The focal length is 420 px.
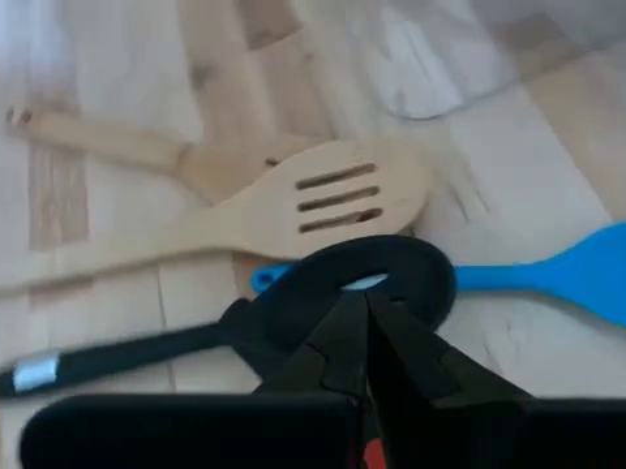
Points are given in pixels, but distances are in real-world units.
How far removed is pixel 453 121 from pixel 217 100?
0.15m

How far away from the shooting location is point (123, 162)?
0.28 m

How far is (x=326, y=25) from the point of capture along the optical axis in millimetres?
267

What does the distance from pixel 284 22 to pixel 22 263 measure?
229 millimetres

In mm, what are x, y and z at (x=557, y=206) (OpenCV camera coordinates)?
(111, -13, 188)

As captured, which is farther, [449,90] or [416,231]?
[449,90]

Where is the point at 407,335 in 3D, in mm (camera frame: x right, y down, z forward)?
(17, 19, 77)

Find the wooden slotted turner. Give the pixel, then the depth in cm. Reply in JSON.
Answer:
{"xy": [325, 199], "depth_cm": 20.8}

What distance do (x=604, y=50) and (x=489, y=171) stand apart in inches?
3.38

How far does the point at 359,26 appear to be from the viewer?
25.9cm

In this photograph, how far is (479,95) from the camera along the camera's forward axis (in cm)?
21.8

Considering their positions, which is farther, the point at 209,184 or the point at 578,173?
the point at 209,184

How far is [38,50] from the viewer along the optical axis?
354 mm

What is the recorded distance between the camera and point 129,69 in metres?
0.31

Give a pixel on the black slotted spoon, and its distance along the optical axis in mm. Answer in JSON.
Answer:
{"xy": [367, 279], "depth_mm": 174}

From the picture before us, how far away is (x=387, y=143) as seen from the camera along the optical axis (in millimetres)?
206

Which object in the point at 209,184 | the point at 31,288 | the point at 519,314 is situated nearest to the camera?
the point at 519,314

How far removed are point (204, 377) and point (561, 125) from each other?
21.4 cm

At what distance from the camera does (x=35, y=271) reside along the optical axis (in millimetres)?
266
